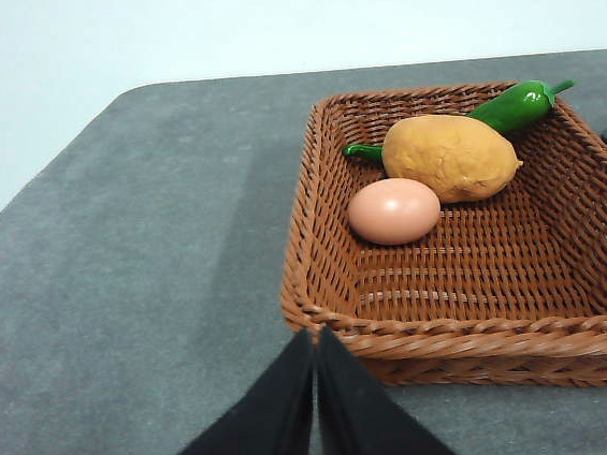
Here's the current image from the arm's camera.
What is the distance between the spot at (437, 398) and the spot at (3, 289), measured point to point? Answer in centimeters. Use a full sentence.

The estimated distance from the spot at (3, 289) to the spot at (437, 398) is 29.5cm.

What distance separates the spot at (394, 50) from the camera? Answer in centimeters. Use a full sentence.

From the lens, the spot at (394, 50) is about 69.5cm away.

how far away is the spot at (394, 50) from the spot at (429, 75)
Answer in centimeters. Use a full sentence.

From the spot at (429, 75) to the spot at (394, 50) it is 7.6cm.

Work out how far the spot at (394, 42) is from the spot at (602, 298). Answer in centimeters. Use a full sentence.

The segment joining the spot at (394, 42) and the spot at (602, 298) has a length of 52.4cm.

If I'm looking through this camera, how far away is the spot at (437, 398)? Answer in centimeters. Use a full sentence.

The distance from the camera to the spot at (437, 398) is 23.9cm.

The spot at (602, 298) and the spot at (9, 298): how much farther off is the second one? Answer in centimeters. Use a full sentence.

In this image, the spot at (9, 298) is behind the spot at (602, 298) by roughly 7.2cm.

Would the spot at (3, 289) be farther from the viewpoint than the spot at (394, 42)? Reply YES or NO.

NO

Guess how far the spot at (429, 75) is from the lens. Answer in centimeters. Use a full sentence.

The distance between the lens and the spot at (429, 75) is 65.2cm.

